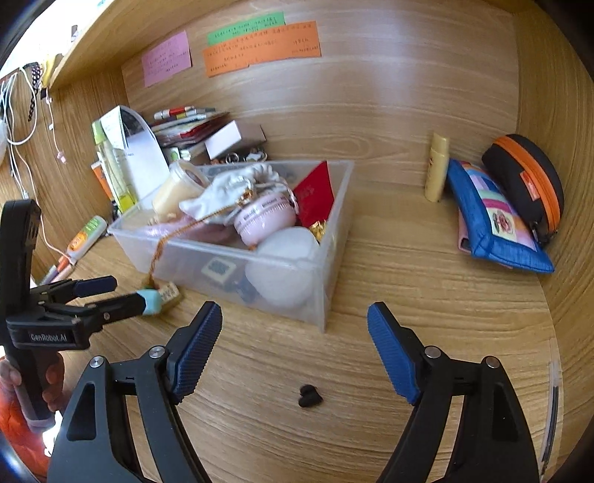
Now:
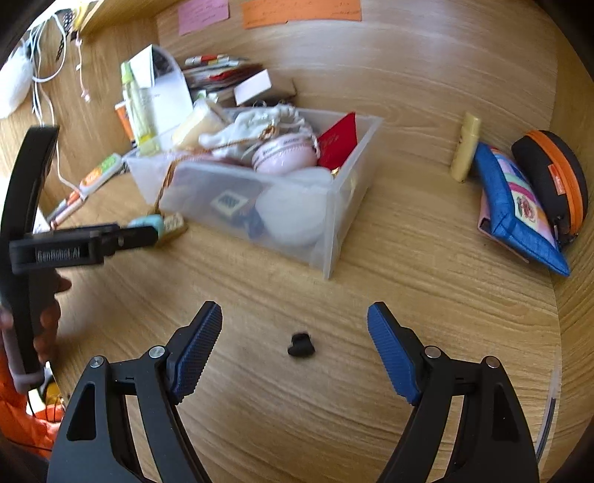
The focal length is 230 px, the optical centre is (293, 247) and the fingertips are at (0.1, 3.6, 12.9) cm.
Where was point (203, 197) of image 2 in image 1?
[193, 265]
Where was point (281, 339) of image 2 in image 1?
[290, 393]
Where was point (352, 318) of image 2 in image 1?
[350, 363]
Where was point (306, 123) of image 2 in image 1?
[280, 178]
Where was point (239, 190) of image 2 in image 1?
[227, 257]
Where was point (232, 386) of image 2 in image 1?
[255, 440]
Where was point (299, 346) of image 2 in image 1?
[307, 398]
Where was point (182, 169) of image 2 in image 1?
[169, 244]
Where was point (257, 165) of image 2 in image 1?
[241, 230]
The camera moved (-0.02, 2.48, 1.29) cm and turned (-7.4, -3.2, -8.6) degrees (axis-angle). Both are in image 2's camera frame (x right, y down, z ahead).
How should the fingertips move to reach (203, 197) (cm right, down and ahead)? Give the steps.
In image 1: (193, 265)
Lens distortion: too large to triangulate
Estimated depth: about 17.8 cm
Right of the camera: about -7.5 cm
Down from the camera: about -4.1 cm
From the fingertips = (right, down, depth) - fingertips = (-7.5, -4.1, 17.8) - (0.1, 3.6, 12.9) = (-7.6, -7.7, 4.9) cm
Between the fingers? no
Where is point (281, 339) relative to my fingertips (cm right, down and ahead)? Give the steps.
In image 1: (290, 393)
Lens distortion: too large to triangulate
Estimated depth: about 13.8 cm
Right of the camera: about -0.8 cm
Down from the camera: about 5.9 cm
From the fingertips = (right, down, depth) - fingertips = (-0.8, 5.9, 13.8) - (0.1, 3.6, 12.9) = (-0.9, 2.3, 0.9) cm
Between the fingers? no
